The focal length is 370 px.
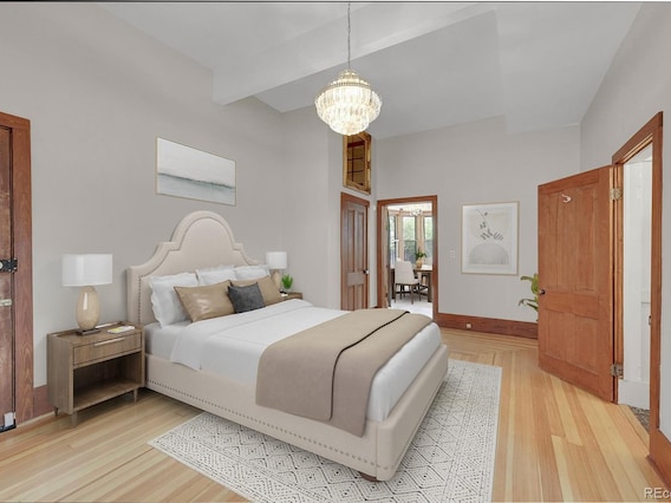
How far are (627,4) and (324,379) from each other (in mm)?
3101

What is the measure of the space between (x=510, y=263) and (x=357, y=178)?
2.53 m

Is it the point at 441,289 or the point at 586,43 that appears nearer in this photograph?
the point at 586,43

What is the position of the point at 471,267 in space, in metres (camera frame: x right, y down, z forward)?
(1.94, 0.22, 5.23)

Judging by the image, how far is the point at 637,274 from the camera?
294cm

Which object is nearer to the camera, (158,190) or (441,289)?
(158,190)

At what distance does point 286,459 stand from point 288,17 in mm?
3309

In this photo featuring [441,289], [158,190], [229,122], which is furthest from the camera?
[441,289]

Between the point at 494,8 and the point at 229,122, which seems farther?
the point at 229,122

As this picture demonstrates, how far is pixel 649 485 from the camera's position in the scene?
1979 mm

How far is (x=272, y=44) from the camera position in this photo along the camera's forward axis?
3490 mm

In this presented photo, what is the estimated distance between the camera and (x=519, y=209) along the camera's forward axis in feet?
16.1

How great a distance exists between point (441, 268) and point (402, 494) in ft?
12.7

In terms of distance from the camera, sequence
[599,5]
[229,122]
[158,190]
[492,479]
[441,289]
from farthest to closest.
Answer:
[441,289] > [229,122] > [158,190] > [599,5] > [492,479]

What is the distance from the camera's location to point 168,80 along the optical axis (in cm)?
352

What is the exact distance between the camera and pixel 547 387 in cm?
320

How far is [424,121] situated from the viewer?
5206 millimetres

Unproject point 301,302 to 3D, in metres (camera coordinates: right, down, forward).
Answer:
(-0.36, 0.55, 4.00)

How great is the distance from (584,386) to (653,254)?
1501mm

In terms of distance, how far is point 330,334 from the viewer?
252 cm

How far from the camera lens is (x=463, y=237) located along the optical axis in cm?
528

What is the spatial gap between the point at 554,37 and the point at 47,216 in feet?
12.9

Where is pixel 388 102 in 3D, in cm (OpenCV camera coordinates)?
(65, -185, 459)
